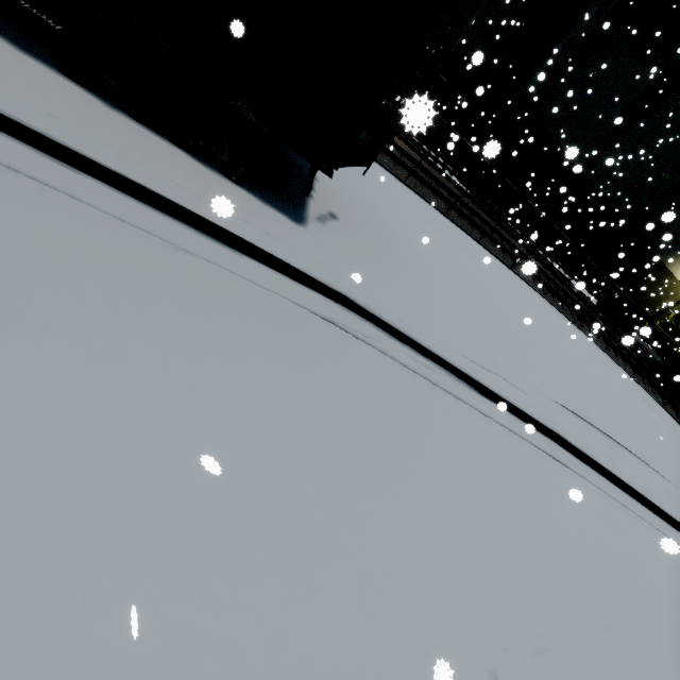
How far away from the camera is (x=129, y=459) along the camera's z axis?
230cm

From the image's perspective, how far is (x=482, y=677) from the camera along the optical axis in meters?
2.85

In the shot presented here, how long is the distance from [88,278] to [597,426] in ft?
32.0

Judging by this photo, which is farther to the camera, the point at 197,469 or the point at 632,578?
the point at 632,578

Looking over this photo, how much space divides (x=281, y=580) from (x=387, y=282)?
14.7 ft

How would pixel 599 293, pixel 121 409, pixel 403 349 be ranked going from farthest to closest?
1. pixel 599 293
2. pixel 403 349
3. pixel 121 409

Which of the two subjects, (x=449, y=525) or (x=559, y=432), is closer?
(x=449, y=525)

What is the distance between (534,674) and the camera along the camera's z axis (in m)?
3.15

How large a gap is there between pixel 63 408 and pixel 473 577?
153 inches

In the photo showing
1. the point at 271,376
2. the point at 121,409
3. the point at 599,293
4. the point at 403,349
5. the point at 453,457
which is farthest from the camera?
the point at 599,293

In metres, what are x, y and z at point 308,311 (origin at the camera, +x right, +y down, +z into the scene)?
(-0.41, -0.37, 4.45)

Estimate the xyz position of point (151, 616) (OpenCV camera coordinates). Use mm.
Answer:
(-1064, 1562, 1919)

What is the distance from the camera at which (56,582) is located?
178 centimetres

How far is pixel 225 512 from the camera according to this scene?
2.45 metres

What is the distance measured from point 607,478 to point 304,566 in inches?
283

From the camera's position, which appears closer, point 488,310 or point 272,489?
point 272,489

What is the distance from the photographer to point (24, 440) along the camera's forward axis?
2049mm

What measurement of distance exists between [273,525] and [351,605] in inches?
32.9

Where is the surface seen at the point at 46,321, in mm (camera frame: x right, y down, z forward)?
(-2175, -138, 2518)

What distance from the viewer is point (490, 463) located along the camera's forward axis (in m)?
4.81

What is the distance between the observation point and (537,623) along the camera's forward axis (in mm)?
3555

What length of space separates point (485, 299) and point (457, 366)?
395 centimetres

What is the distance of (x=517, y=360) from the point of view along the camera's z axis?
7.28 meters
